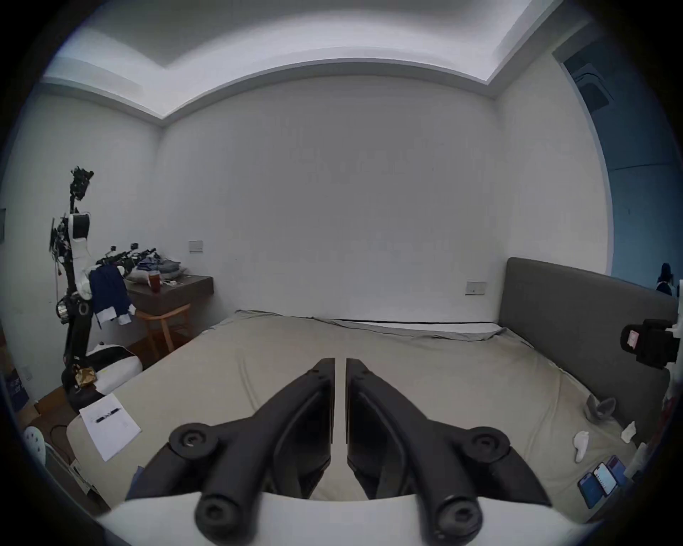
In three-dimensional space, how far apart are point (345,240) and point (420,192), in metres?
0.585 metres
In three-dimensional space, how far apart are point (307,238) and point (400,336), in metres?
0.847 metres
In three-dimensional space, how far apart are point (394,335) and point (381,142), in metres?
1.242 metres
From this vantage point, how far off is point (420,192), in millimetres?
1182 millimetres
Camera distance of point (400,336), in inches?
44.0 inches
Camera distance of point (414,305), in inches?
51.8 inches
